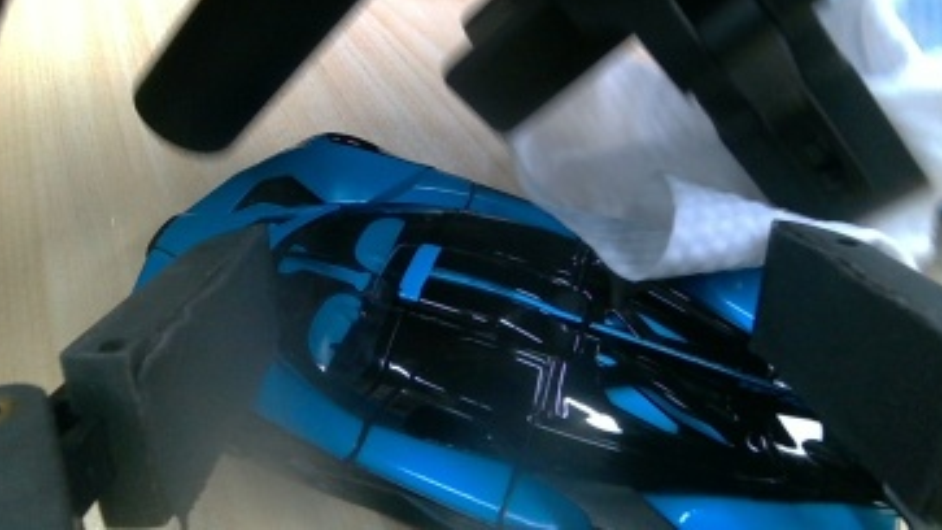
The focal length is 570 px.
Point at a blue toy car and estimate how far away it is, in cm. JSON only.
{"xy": [502, 391], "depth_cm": 8.7}
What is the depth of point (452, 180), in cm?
12.5
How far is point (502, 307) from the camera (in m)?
0.092
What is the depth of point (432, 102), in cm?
17.4
